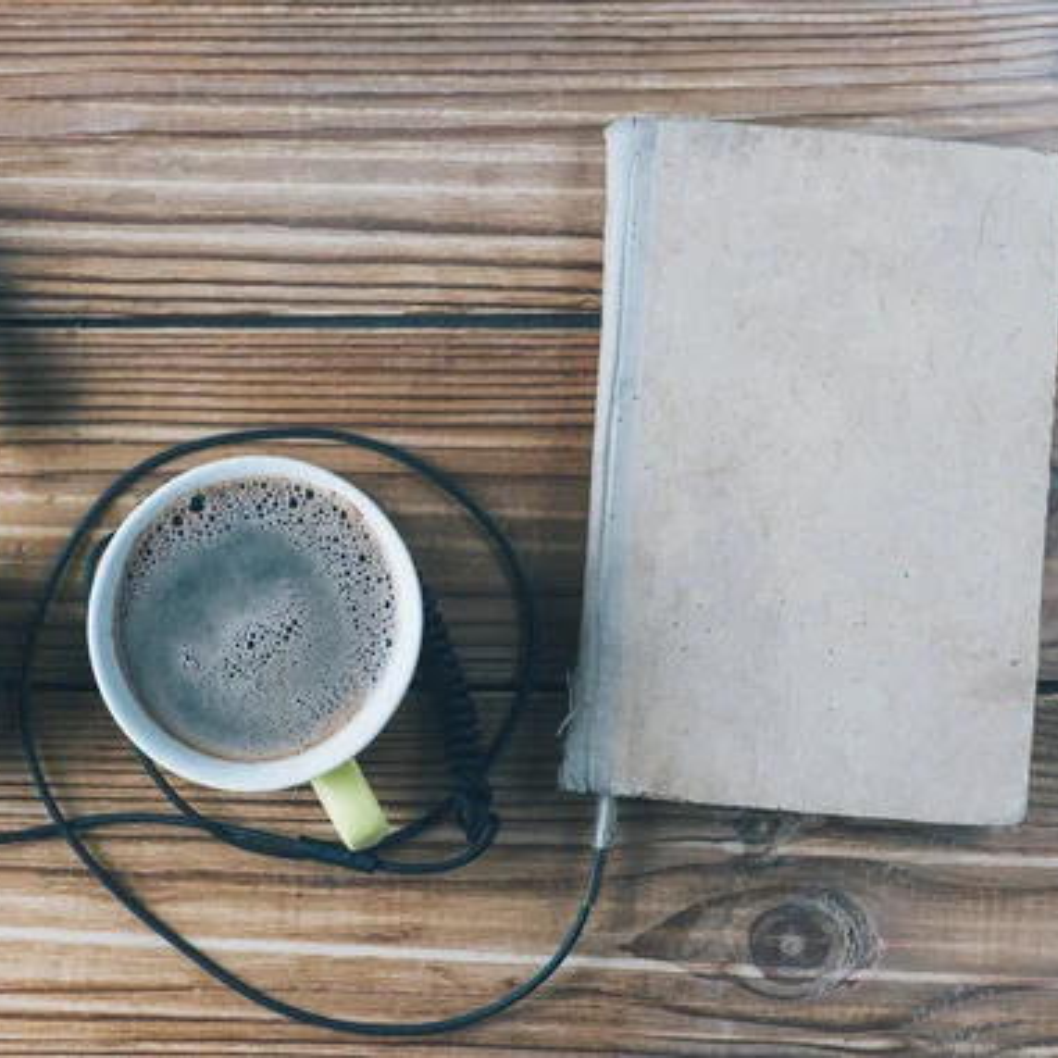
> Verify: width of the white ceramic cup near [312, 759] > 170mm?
no
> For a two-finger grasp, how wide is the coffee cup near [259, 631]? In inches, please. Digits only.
3.8
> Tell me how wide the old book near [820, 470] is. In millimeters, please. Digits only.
130
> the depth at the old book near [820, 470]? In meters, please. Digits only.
0.638
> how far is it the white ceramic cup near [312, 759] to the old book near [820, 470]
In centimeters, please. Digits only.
17.0
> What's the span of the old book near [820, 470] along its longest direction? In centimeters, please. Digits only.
19.4
